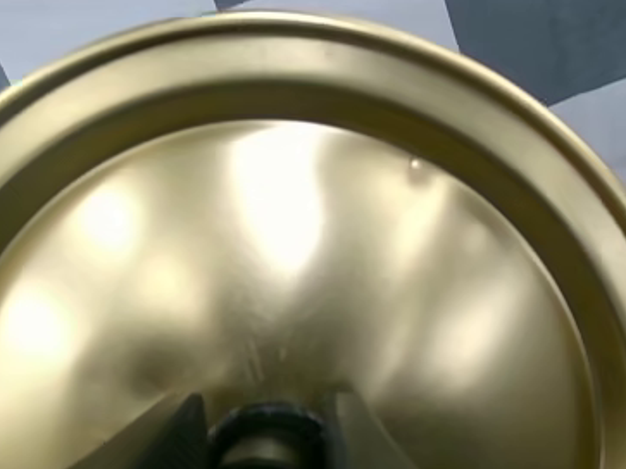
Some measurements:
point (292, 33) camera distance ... 148 millimetres.
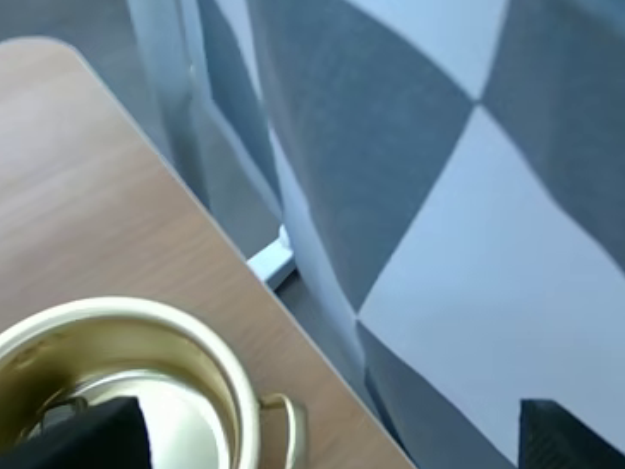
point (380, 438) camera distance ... 420 millimetres.
